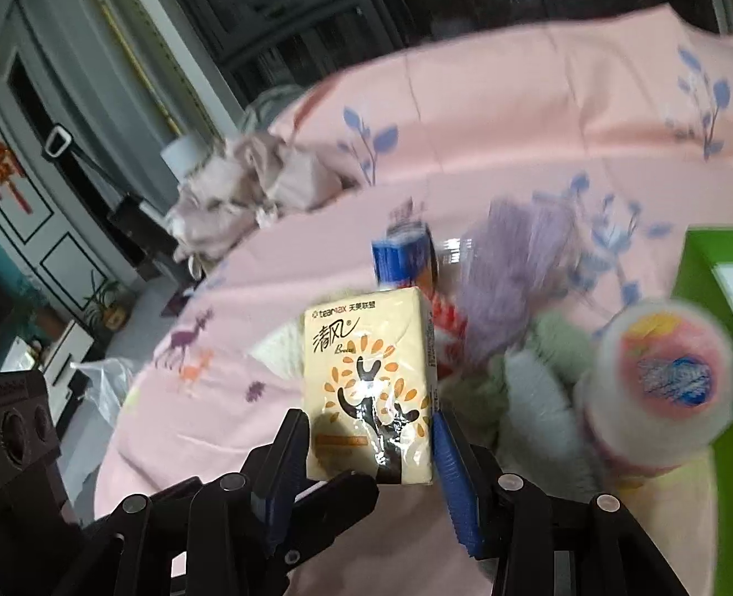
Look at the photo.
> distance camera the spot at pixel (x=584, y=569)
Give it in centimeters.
Looks like 4.6 cm.
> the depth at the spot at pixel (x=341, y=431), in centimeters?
It's about 11.5 cm away.
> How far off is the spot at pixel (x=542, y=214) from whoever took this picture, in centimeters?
Close to 19.1 cm.
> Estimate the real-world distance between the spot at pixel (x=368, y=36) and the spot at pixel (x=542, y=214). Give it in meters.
About 1.136 m apart.
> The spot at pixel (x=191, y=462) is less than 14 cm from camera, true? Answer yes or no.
no
